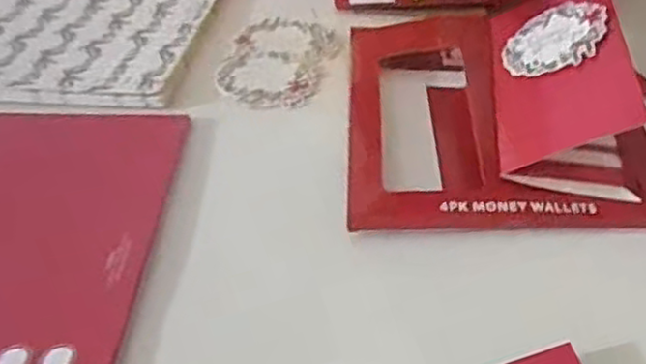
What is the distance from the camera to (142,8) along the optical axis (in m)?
0.593

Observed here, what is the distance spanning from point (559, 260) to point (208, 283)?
0.186 metres

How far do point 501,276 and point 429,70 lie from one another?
0.712 feet

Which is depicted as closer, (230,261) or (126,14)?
(230,261)

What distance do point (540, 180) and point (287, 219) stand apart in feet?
0.478

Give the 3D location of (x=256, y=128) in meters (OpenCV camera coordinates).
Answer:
(-0.040, -0.032, 0.472)

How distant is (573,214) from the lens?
383mm

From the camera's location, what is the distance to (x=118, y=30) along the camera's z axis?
566 millimetres

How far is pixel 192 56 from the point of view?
0.541 meters

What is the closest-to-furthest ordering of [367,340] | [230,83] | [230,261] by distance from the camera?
[367,340] → [230,261] → [230,83]

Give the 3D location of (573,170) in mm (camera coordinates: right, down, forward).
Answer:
(148, -7, 396)

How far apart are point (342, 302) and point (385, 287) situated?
24 mm

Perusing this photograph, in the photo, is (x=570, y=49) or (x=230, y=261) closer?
(x=230, y=261)

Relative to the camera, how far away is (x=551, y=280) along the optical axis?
363 millimetres

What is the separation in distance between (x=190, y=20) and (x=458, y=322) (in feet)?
1.121

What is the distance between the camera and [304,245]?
1.244 feet

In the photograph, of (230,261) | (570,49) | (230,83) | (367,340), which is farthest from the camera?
(230,83)

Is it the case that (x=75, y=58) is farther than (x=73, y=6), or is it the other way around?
(x=73, y=6)

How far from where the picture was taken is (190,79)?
20.44 inches

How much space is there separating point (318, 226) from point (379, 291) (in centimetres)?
5.7

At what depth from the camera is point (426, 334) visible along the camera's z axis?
0.339 metres

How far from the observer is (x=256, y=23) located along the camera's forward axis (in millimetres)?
589

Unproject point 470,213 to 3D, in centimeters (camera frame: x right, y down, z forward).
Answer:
(8.3, 1.8, 38.5)
